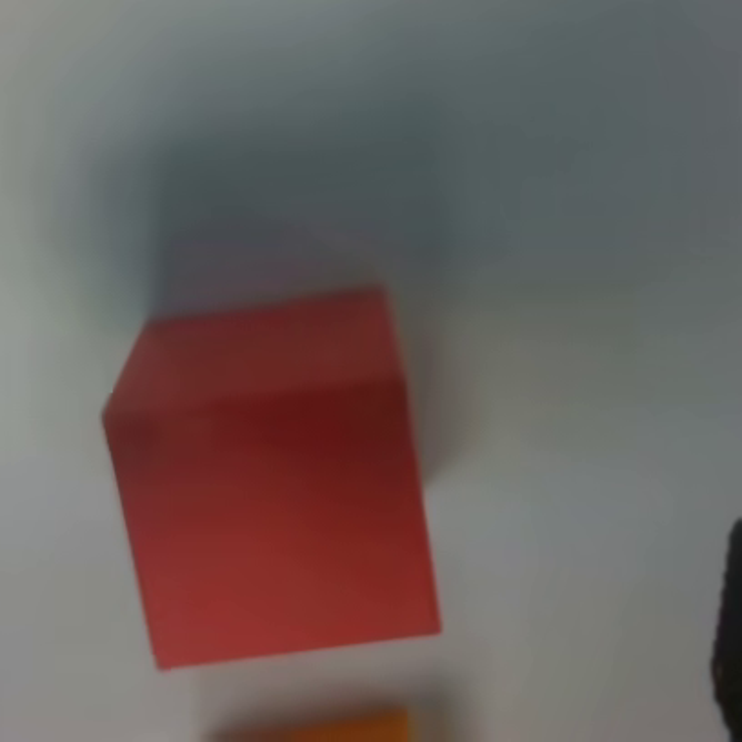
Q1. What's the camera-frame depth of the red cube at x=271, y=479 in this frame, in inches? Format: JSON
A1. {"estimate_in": 5.9}

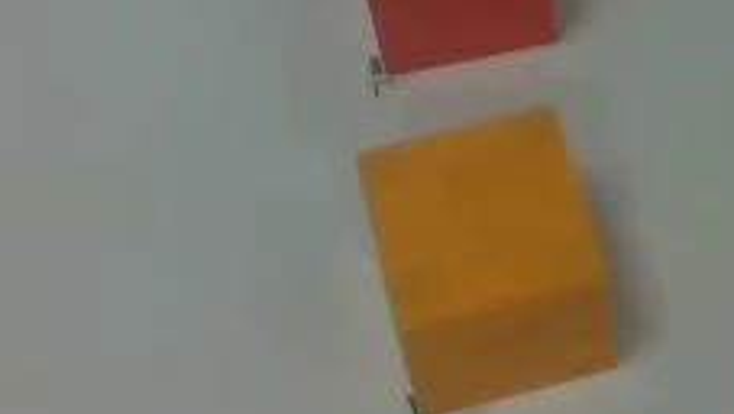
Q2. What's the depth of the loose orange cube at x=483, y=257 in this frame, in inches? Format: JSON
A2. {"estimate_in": 14.6}

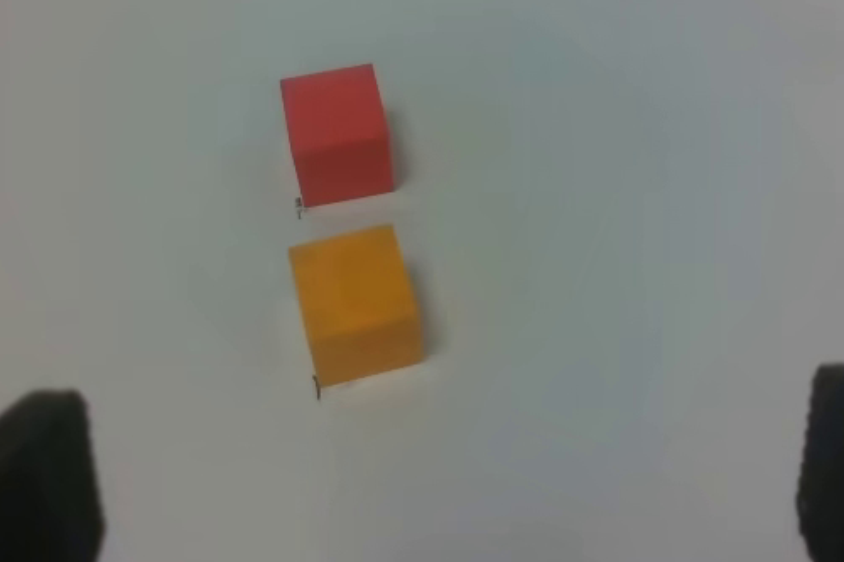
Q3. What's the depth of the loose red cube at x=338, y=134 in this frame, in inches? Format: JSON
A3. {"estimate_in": 16.4}

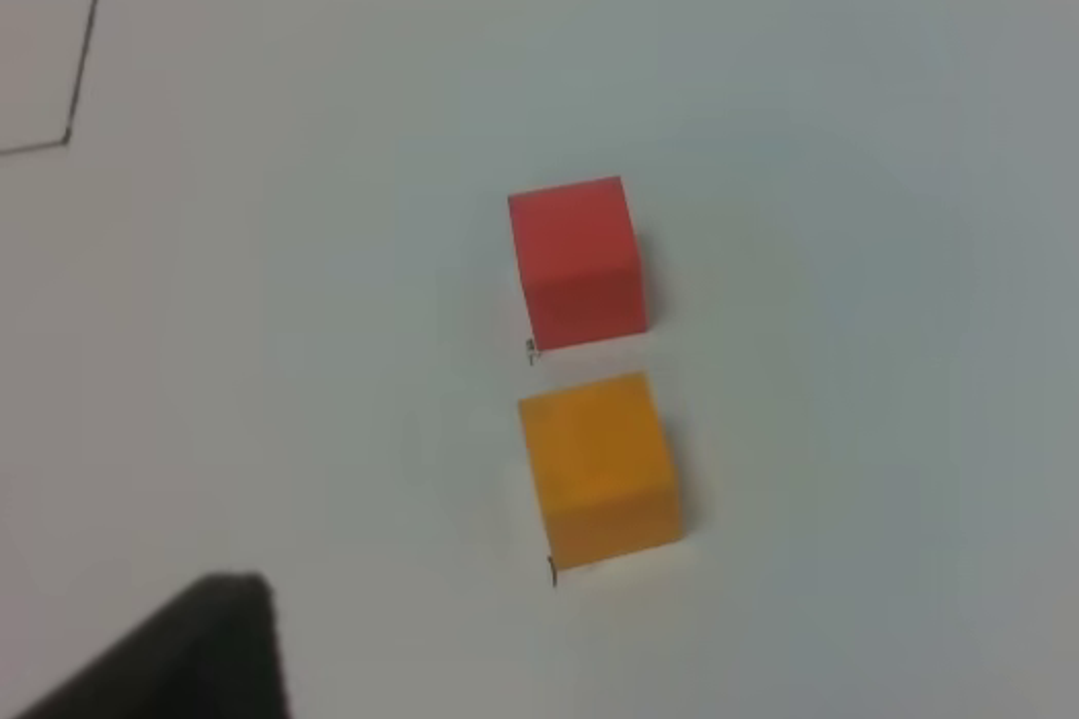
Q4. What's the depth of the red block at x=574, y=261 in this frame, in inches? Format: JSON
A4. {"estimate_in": 16.4}

